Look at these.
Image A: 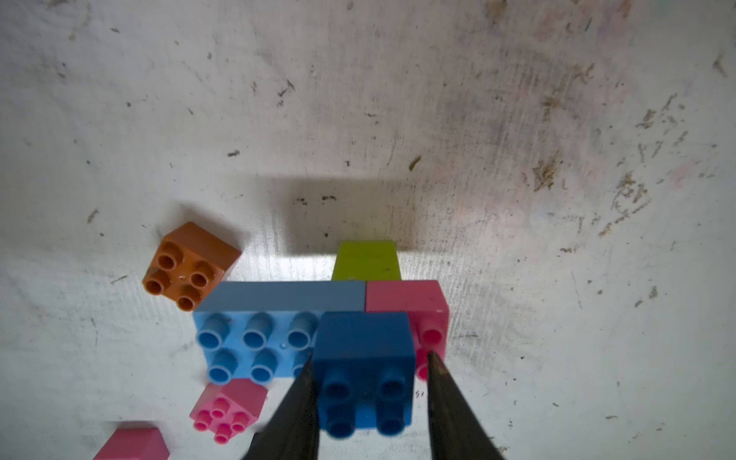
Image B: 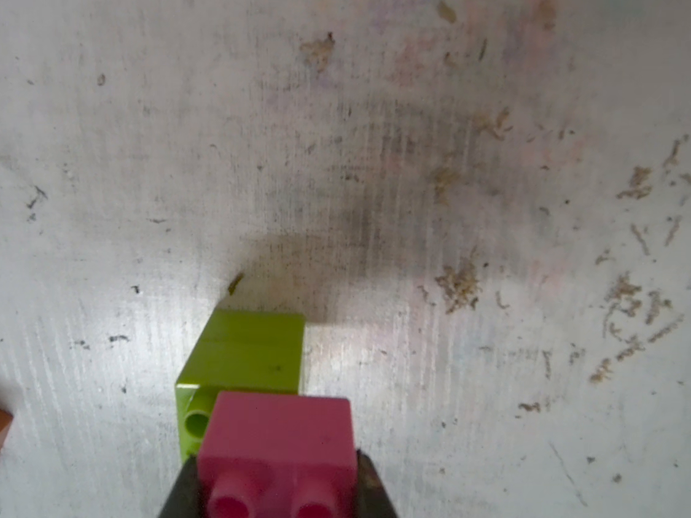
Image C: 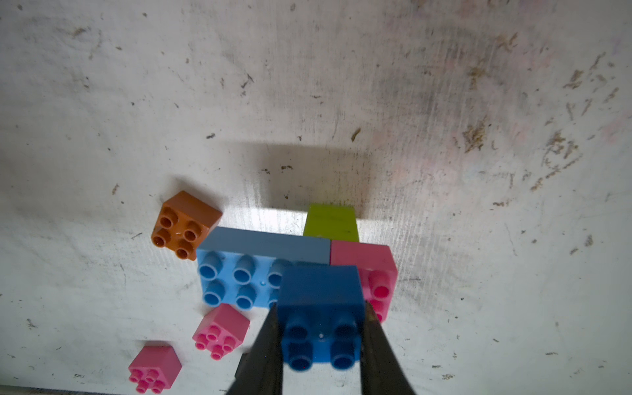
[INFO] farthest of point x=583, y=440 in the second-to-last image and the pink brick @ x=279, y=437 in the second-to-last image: point x=583, y=440 in the second-to-last image
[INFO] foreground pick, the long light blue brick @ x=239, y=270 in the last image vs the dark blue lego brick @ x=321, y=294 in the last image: the dark blue lego brick
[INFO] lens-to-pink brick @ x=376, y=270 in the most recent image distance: 9.7 cm
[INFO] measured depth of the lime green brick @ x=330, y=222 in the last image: 13.6 cm
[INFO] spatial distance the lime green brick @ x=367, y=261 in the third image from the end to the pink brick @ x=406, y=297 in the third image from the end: 3.6 cm
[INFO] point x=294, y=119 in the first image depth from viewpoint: 12.7 cm
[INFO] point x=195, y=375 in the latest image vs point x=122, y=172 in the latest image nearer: point x=122, y=172 in the latest image
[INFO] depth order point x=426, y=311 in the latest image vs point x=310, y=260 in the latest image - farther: point x=426, y=311 in the latest image
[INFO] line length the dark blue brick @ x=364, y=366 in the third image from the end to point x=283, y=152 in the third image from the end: 10.1 cm
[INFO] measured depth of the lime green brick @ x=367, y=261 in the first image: 13.0 cm
